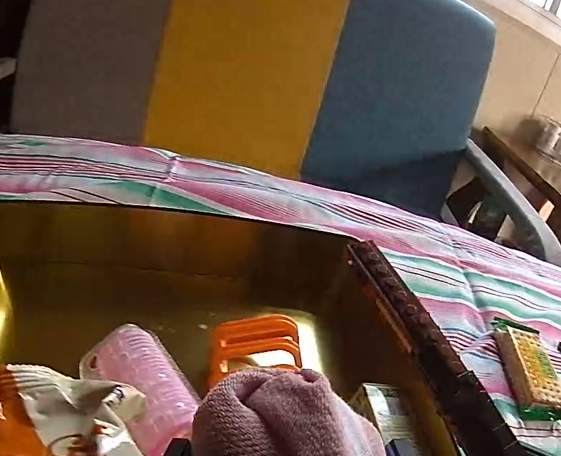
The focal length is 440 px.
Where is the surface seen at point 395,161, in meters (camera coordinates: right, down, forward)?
(0.268, -0.165, 1.009)

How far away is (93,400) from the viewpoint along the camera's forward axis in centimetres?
14.4

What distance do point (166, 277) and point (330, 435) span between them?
0.777 ft

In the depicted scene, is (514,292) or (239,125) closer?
(514,292)

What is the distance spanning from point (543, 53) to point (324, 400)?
151.7 cm

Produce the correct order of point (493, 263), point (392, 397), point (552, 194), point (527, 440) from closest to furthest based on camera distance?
point (392, 397), point (527, 440), point (493, 263), point (552, 194)

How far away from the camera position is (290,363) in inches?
8.09

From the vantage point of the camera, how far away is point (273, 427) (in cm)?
9.1

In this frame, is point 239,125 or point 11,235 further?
point 239,125

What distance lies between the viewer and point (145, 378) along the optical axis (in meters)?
0.18

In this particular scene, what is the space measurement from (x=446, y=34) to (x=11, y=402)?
1076mm

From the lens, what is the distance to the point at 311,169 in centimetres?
101.4

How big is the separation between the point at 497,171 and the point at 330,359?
81.0cm

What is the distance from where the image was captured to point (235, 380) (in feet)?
0.34

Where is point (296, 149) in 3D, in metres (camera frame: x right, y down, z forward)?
(0.036, -0.182, 0.997)

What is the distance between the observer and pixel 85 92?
3.074 ft

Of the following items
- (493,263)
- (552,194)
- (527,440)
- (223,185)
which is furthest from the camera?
(552,194)

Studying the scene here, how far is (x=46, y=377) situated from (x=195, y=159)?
0.37 metres

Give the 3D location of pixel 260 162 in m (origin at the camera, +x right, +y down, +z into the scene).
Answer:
(-0.046, -0.154, 1.007)

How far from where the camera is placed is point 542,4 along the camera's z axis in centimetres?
115.0

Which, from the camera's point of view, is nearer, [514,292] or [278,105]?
[514,292]

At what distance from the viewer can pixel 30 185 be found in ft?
1.25

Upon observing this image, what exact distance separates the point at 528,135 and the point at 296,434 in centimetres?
152.4
